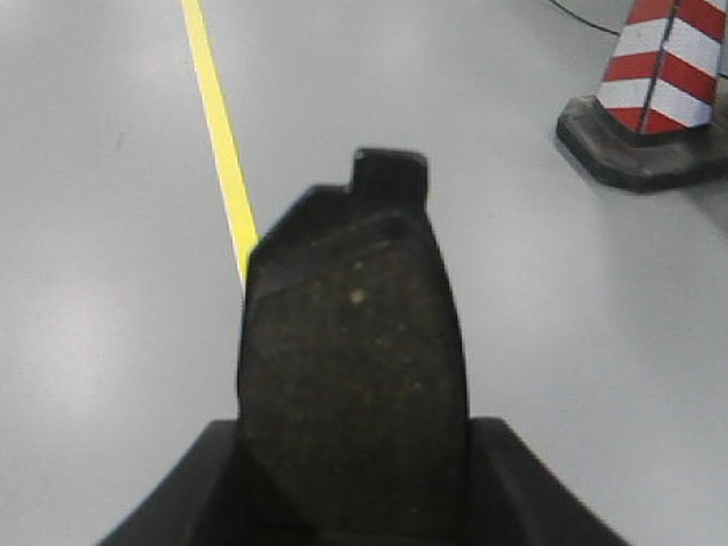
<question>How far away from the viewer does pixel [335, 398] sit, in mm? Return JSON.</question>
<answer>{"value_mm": 122}</answer>
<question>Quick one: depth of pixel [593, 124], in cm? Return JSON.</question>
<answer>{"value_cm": 194.8}</answer>
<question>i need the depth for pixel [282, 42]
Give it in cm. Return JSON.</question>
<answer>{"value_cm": 243.0}</answer>
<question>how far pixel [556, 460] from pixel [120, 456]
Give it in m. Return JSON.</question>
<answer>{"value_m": 0.715}</answer>
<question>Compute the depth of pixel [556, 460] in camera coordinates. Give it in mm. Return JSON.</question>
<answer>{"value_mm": 1284}</answer>
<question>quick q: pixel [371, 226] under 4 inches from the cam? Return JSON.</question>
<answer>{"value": false}</answer>
